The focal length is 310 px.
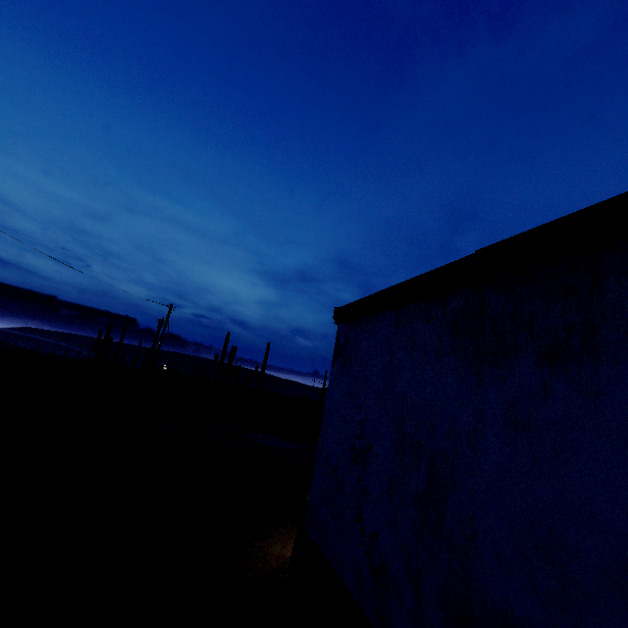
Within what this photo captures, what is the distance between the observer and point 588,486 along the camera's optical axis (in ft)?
5.61

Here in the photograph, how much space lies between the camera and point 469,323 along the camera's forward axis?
2754 millimetres

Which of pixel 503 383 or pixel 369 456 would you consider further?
pixel 369 456

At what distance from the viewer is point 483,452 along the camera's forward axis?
2330 mm

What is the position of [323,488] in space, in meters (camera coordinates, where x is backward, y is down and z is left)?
(-4.48, 2.49, -0.13)

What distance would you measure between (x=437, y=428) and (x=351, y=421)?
5.18ft

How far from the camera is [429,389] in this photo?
3012mm

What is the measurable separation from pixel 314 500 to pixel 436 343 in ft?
10.3

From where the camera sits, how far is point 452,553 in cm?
236

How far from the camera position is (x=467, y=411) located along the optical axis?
255 centimetres

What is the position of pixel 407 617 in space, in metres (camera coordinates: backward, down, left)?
(-2.59, 2.51, -0.77)

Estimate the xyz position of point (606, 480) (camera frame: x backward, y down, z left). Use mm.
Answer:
(-1644, 871, -1533)

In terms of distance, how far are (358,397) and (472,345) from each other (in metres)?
1.90

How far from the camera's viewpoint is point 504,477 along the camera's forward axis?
2.14 meters

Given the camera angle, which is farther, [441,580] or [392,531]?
[392,531]

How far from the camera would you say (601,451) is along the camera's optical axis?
169 centimetres

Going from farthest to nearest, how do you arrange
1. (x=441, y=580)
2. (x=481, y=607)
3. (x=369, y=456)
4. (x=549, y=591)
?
(x=369, y=456) > (x=441, y=580) > (x=481, y=607) > (x=549, y=591)

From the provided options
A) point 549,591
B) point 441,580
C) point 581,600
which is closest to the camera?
point 581,600

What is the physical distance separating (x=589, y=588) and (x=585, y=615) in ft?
0.44

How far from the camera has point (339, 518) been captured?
3.91 meters

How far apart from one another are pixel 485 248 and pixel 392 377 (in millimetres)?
1672

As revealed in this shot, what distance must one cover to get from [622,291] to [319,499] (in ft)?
13.9

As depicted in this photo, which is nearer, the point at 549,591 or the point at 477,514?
the point at 549,591
